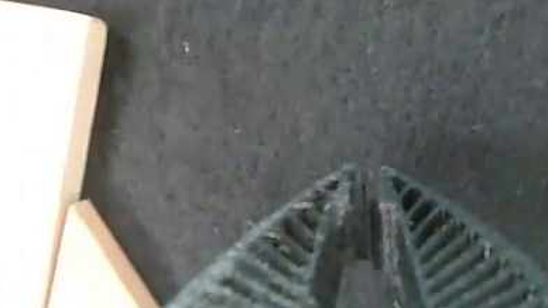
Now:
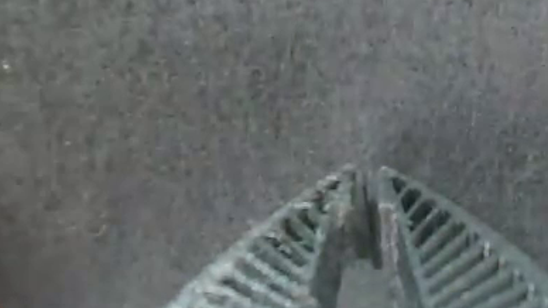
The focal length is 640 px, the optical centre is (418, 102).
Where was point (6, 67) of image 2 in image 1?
[188, 48]
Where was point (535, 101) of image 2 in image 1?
out of view
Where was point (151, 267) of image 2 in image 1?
hidden
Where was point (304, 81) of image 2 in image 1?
[471, 105]
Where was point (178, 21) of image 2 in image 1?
[360, 30]
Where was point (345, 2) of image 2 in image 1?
[522, 35]
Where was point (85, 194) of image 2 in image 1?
[246, 182]
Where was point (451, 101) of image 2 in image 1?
out of view
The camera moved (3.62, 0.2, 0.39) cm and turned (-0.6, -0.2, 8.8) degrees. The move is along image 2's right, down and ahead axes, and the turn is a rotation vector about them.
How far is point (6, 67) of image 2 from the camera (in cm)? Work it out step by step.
Match in image 1: (188, 48)
Lens distortion: small
Corrected for the turn = (188, 48) rotated by (0.6, 0.2, -8.8) degrees = (184, 77)
Disparity in x = 184 - 6 = 178 px
Pixels from centre = 184 - 418 = -234 px
Depth = (focal length · move right - pixels from centre · move ahead) / disparity = (640 · 3.62 - (-234) · 0.39) / 178 = (2316.8 - (-91.26)) / 178 = 2408.06 / 178 = 13.5 cm
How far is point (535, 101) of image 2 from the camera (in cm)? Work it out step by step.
Match in image 1: out of view, so can't triangulate
Estimated depth ≈ 13.7 cm
